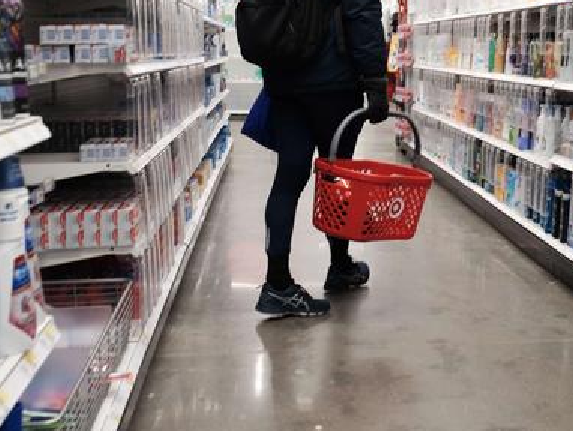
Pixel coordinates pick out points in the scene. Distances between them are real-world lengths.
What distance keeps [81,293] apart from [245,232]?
2426 mm

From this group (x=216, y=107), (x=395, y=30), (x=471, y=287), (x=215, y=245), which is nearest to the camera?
(x=471, y=287)

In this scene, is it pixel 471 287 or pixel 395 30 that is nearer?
pixel 471 287

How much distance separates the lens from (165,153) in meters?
3.53

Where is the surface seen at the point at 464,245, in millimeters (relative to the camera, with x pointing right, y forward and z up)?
(1144, 4803, -193)

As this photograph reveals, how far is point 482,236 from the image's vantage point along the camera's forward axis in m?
5.05

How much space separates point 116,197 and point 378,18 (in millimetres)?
1273

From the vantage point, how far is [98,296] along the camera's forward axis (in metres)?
2.78

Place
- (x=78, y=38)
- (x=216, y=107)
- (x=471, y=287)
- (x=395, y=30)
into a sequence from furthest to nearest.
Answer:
1. (x=395, y=30)
2. (x=216, y=107)
3. (x=471, y=287)
4. (x=78, y=38)

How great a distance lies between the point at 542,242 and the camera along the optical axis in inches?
167

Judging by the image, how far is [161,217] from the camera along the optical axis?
3.30 m

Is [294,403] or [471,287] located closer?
[294,403]

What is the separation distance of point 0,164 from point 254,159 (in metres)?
6.99

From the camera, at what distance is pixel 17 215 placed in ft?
4.47

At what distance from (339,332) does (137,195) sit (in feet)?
3.64

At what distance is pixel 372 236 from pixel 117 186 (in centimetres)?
102

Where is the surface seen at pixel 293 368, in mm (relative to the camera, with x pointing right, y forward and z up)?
(28, 2935, -591)

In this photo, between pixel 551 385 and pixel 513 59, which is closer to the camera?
pixel 551 385

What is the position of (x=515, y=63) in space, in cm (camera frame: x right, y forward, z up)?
(149, 484, 99)

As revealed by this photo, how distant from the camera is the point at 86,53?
2.48m

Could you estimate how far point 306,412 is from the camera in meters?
2.59

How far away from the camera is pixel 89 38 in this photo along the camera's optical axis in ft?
8.09

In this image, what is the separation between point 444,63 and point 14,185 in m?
5.99
